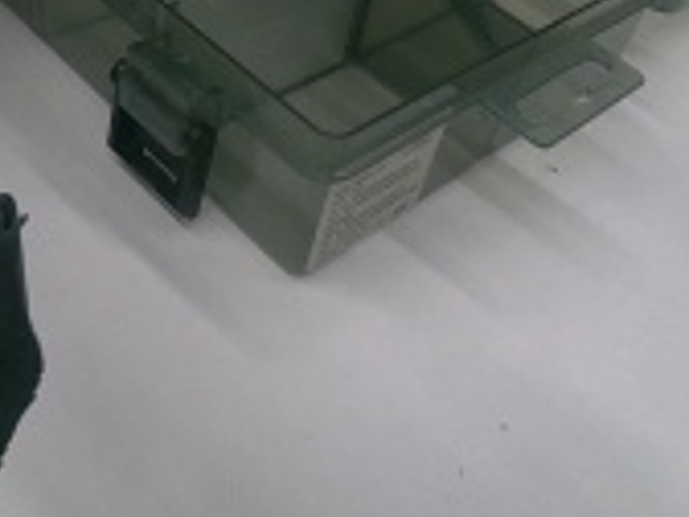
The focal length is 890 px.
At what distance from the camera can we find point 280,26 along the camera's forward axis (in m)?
0.205

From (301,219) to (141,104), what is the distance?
0.040 metres

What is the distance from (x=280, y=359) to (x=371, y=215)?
0.120 ft

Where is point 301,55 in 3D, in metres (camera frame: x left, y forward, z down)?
(0.011, 0.218, -0.051)

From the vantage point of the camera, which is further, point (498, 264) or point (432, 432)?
point (498, 264)

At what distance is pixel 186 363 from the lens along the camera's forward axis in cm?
17.0

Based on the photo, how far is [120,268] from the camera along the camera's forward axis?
18.1 centimetres

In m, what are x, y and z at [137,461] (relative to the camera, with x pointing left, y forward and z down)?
(0.036, 0.156, 0.034)

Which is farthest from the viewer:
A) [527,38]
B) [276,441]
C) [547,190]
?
[547,190]

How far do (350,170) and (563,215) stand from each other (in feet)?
0.245

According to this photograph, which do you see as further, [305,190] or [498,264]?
[498,264]

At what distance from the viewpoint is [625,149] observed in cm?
23.9

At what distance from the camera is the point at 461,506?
16.3cm

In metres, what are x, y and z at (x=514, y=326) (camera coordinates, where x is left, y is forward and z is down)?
(-0.036, 0.192, 0.014)

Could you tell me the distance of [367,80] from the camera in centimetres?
23.2

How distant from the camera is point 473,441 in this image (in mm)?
172

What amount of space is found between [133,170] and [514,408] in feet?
0.315

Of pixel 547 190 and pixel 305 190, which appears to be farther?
pixel 547 190

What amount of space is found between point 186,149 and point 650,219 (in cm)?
11.8

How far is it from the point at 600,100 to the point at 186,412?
0.108 meters

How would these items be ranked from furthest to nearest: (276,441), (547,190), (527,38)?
(547,190)
(527,38)
(276,441)

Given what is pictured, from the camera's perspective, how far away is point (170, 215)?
192 mm

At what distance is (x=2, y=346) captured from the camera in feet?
0.277
